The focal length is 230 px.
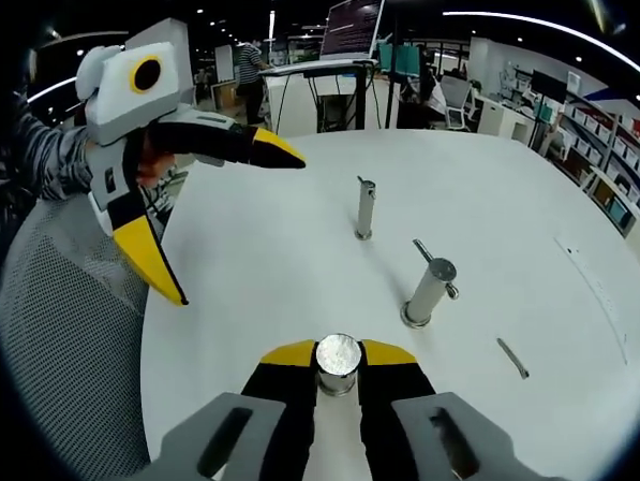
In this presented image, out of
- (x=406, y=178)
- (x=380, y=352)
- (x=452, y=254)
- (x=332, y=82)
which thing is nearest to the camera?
(x=380, y=352)

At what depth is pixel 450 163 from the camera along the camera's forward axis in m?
0.378

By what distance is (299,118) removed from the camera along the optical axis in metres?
1.713

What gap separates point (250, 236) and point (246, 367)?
0.143m

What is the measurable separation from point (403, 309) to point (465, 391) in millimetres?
90

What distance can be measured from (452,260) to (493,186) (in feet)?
0.809

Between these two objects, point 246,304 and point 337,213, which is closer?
point 246,304

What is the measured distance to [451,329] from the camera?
0.157 m

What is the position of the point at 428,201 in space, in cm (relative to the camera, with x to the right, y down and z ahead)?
(14.8, -5.4, 28.4)

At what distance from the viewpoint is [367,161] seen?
14.51 inches

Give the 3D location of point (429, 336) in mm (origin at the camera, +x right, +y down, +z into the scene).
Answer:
(88, 77, 156)

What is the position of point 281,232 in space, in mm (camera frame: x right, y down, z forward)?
(-43, -9, 249)

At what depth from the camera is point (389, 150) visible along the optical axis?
40.5cm

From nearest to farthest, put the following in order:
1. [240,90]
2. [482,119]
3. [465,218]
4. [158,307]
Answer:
[158,307] < [465,218] < [482,119] < [240,90]

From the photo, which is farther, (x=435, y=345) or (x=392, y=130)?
(x=392, y=130)

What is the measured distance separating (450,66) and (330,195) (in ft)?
18.491

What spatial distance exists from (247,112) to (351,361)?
3812 millimetres

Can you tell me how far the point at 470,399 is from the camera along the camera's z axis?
111mm

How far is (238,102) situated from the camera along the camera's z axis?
3.831m

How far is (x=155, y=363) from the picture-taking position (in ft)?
0.454

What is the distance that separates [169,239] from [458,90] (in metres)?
2.747

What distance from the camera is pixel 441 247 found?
223mm

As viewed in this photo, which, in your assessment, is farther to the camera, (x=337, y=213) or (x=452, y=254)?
(x=337, y=213)
